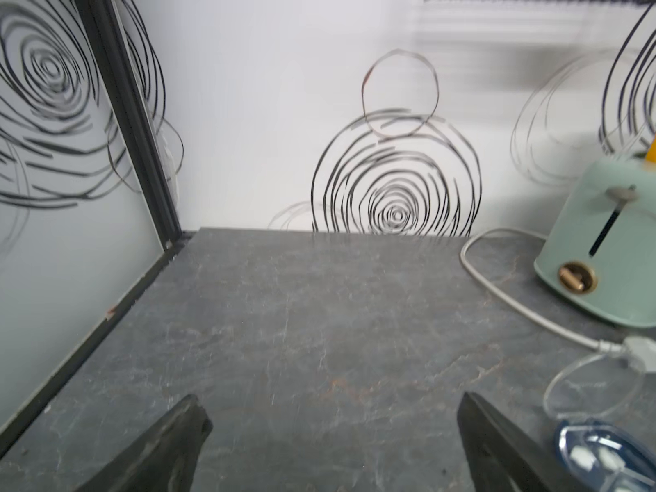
> How far away from the viewer does point 374,366 sit? Tell me briefly.
Around 28.0 cm.
> Find the distance between point 82,268 and the camera. Tell me briefly.
34.9 cm from the camera.
> Of point 89,140 and point 458,199, which sits deeper in the scene? Tell me briefly.
point 458,199
